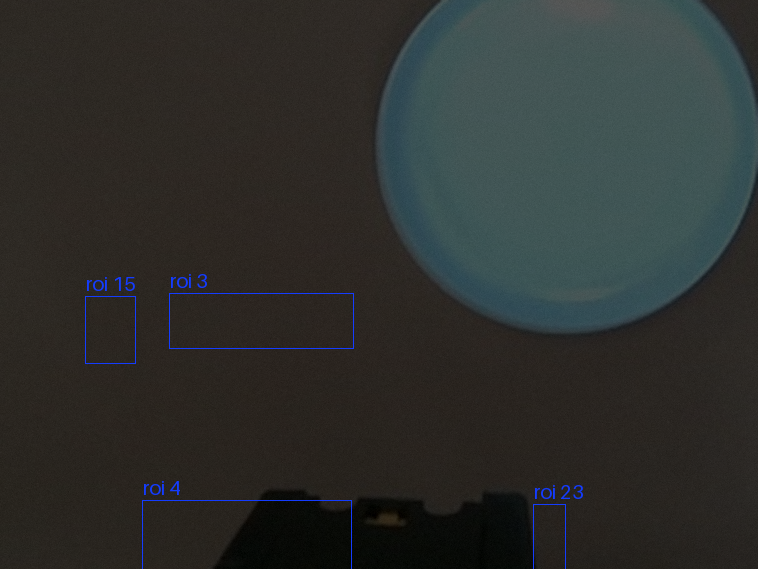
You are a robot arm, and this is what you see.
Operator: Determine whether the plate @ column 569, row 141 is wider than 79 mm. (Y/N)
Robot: Y
